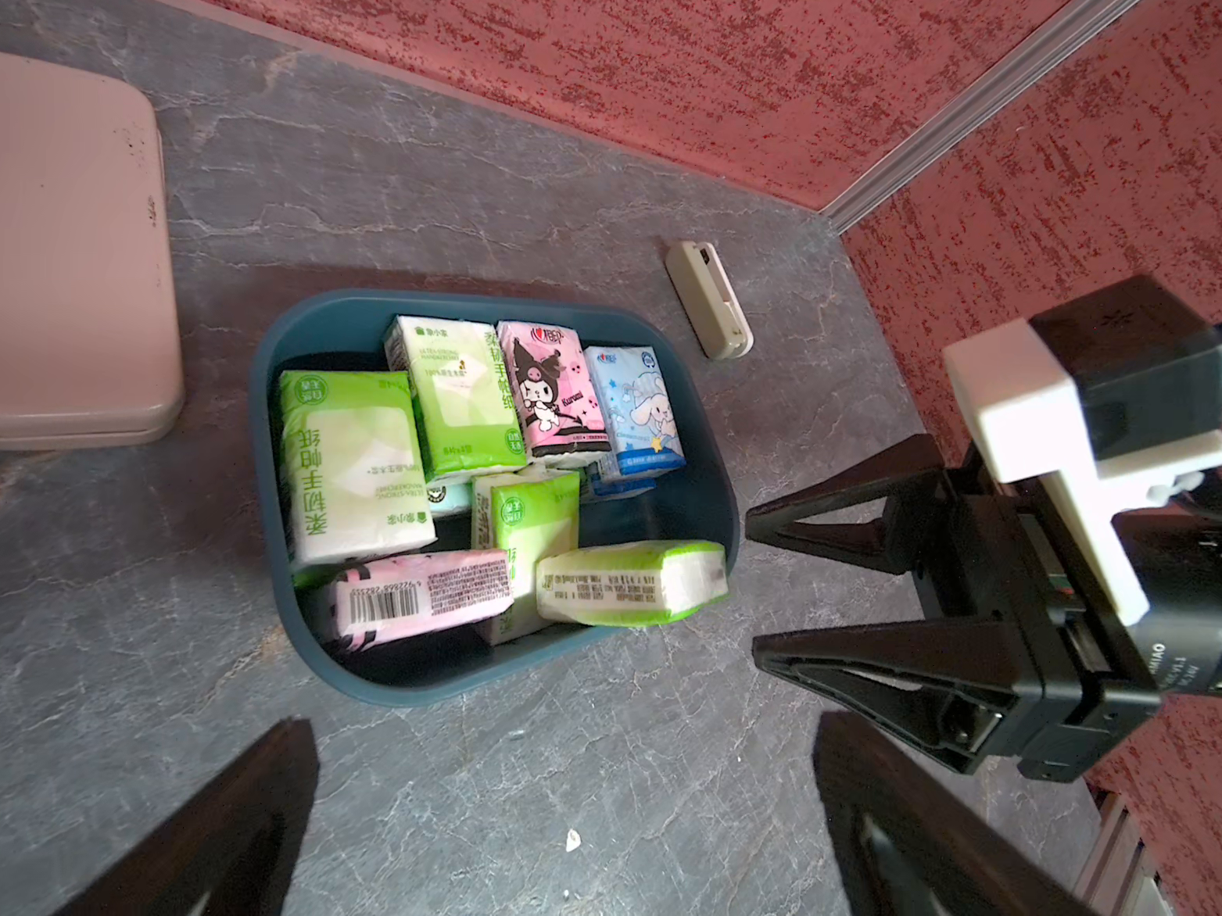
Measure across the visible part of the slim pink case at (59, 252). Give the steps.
Actual size ≈ 16.4 cm
Opposite edges: (59, 65), (59, 449)
Apparent size = 449 - 65 = 384 px
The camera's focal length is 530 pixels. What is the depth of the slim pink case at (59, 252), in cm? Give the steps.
Depth = focal length · actual size / apparent size = 530 · 16.4 / 384 = 22.6 cm
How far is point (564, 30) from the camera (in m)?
0.43
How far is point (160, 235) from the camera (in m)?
0.23
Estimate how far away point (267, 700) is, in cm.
21.7
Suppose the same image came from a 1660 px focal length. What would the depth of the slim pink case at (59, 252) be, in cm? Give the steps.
Depth = focal length · actual size / apparent size = 1660 · 16.4 / 384 = 70.9 cm
